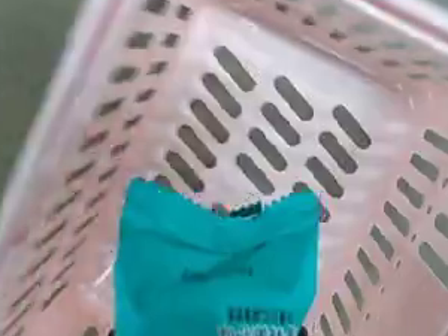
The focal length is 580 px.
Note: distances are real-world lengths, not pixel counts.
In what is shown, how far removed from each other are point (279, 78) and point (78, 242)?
0.156m

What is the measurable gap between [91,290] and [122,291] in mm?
270

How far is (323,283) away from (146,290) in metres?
0.267

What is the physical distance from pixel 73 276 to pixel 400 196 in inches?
8.30

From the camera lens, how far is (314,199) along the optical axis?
156mm

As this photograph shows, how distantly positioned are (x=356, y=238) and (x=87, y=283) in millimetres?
180

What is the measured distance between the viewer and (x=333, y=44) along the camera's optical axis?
339 millimetres

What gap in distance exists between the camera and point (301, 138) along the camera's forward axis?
36.4 centimetres

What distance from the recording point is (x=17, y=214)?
8.91 inches

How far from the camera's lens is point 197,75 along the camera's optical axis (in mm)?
358

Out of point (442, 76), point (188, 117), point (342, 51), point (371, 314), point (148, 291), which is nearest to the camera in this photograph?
point (148, 291)

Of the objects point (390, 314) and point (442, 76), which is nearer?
point (442, 76)

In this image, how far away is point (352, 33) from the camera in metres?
0.267

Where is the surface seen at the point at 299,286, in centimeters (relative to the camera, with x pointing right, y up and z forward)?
(1.9, -2.9, 14.4)

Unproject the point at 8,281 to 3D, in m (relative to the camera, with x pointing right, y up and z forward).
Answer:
(-0.088, -0.046, 0.242)

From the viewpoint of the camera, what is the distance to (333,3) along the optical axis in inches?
8.38

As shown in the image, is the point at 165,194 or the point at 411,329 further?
the point at 411,329

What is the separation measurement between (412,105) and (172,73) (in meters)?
0.148

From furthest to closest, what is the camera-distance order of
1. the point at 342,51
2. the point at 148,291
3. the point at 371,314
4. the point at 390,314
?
the point at 342,51, the point at 371,314, the point at 390,314, the point at 148,291

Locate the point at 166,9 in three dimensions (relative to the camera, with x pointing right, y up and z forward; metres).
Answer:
(-0.027, 0.074, 0.268)

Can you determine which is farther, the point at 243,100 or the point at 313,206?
the point at 243,100

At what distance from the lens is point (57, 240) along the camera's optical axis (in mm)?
288

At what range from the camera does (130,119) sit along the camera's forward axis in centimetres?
31.6
